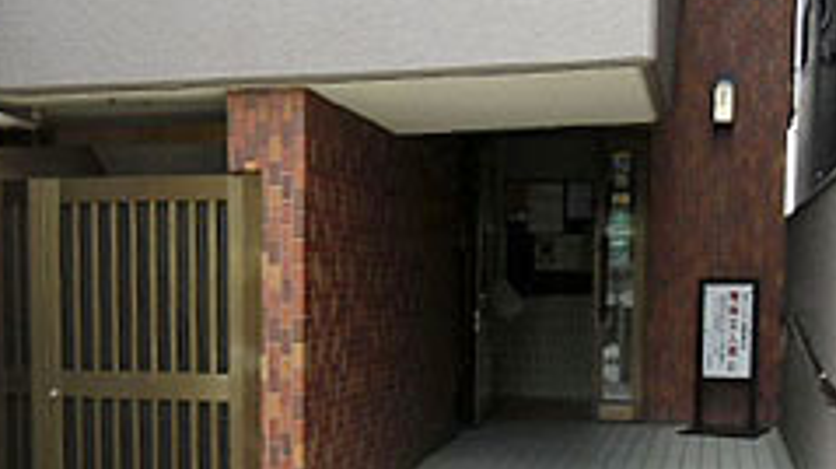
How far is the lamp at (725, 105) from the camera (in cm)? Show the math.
Edges: (723, 76), (723, 128)
Actual size ≈ 34.3 cm
Apparent size = 128 - 76 = 52 px
Focal length ≈ 1160 px
Distance = focal length × actual size / apparent size = 1160 × 34.3 / 52 = 765.2 cm
